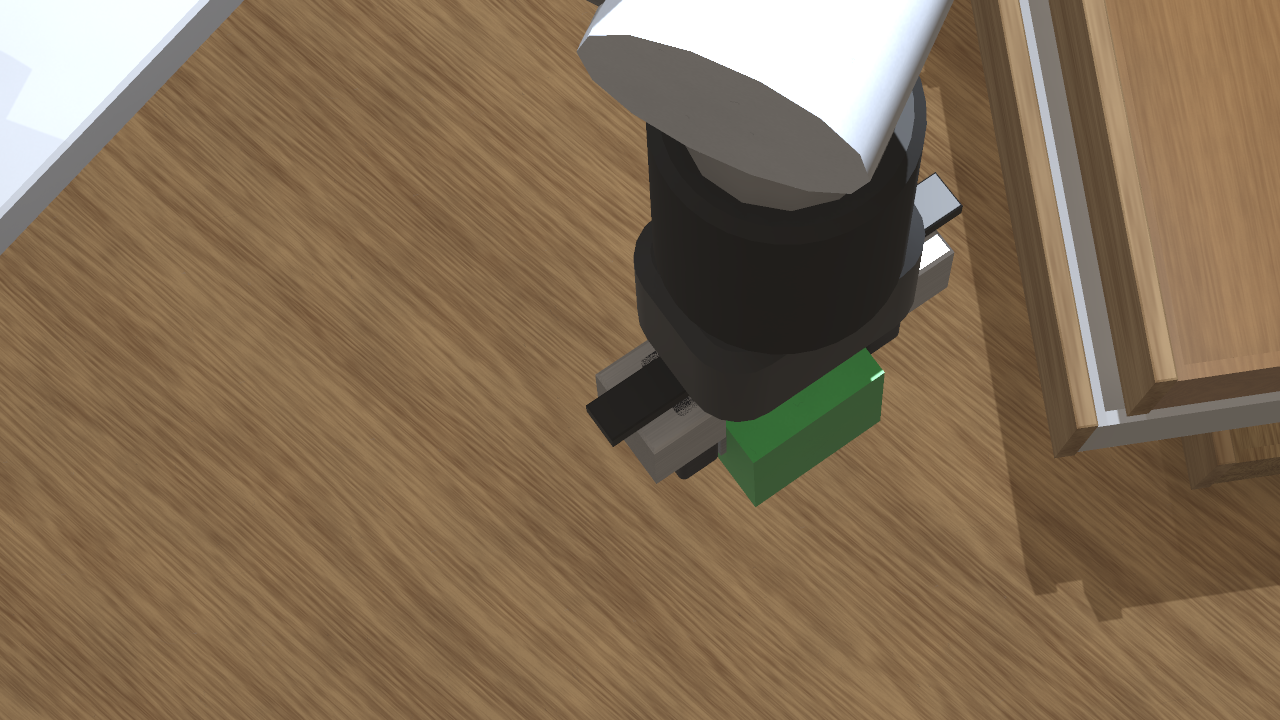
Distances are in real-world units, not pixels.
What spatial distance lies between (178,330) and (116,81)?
957mm

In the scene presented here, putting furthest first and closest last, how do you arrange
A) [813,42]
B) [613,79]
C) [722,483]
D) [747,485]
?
1. [722,483]
2. [747,485]
3. [613,79]
4. [813,42]

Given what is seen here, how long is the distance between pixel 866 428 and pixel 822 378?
45 mm

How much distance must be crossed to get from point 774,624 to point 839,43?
134.4 cm

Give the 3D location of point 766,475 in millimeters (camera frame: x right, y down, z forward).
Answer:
(36, 33, 831)

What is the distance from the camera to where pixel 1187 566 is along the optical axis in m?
1.899

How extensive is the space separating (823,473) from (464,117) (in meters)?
0.339

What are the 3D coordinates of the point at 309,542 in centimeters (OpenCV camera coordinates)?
(-21.4, 11.8, 190.1)

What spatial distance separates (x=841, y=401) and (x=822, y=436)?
2.1 cm

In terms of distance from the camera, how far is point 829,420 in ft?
2.704

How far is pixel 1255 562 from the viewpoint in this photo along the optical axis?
74.79 inches

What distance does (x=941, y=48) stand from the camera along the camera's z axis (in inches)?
77.71

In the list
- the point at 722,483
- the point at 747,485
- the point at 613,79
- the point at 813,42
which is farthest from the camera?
the point at 722,483

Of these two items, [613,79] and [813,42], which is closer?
[813,42]

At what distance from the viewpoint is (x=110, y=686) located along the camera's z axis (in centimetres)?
188.1

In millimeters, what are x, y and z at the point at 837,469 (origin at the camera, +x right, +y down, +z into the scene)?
(129, 71, 1912)

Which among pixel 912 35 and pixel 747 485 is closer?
pixel 912 35

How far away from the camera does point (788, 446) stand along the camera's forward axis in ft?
2.690

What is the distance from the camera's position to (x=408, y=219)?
76.68 inches

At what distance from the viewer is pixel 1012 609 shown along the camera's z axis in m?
1.893

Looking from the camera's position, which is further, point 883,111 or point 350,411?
point 350,411

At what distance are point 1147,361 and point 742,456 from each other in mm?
731

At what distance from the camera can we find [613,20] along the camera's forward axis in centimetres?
57.8
